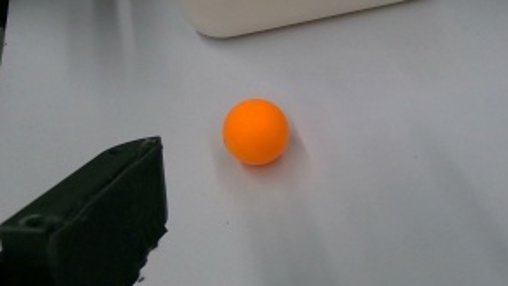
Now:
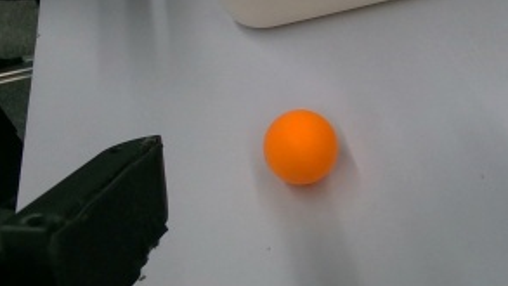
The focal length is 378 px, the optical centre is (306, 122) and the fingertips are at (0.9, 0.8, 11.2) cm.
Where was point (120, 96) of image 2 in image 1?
[88, 98]
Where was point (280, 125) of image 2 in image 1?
[238, 112]
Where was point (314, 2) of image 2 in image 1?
[269, 14]
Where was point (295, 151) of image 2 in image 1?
[252, 135]
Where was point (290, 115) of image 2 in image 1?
[247, 103]
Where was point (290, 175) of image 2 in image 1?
[247, 157]
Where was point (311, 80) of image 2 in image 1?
[267, 82]
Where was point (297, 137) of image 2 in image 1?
[254, 122]
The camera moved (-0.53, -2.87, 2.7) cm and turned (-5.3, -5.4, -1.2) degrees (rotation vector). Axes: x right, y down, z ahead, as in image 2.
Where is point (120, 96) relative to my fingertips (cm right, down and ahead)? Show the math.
In image 1: (88, 98)
Lens distortion: small
Corrected for the turn = (88, 98) rotated by (5.3, 5.4, 1.2) degrees = (132, 61)
Shift in y = 61 - 96 = -35 px
Pixels from centre = 61 - 122 = -61 px
Depth = (focal length × move down - pixels from centre × move ahead) / shift = (378 × (-2.87) - (-61) × 2.7) / (-35) = (-1084.86 - (-164.7)) / (-35) = -920.16 / (-35) = 26.3 cm
Right of the camera ≈ -13.1 cm
Down from the camera ≈ -1.8 cm
Offset = (right, down, depth) - fingertips = (-13.1, -1.8, 26.3) - (0.9, 0.8, 11.2) = (-14.0, -2.6, 15.1) cm
Between the fingers? no
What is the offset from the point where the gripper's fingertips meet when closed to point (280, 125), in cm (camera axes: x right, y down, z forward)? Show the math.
In image 1: (238, 112)
Lens distortion: small
Corrected for the turn = (238, 112) rotated by (5.3, 5.4, 1.2) degrees = (275, 76)
Shift in y = 76 - 125 = -49 px
Pixels from centre = 76 - 122 = -46 px
Depth = (focal length × move down - pixels from centre × move ahead) / shift = (378 × (-2.87) - (-46) × 2.7) / (-49) = (-1084.86 - (-124.2)) / (-49) = -960.66 / (-49) = 19.6 cm
Right of the camera = (x - centre x) × depth / focal length = (280 - 306) × 19.6 / 378 = -1.3 cm
Down from the camera = (y - centre y) × depth / focal length = (125 - 122) × 19.6 / 378 = 0.2 cm
Offset = (right, down, depth) - fingertips = (-1.3, 0.2, 19.6) - (0.9, 0.8, 11.2) = (-2.2, -0.6, 8.4) cm
Between the fingers? no
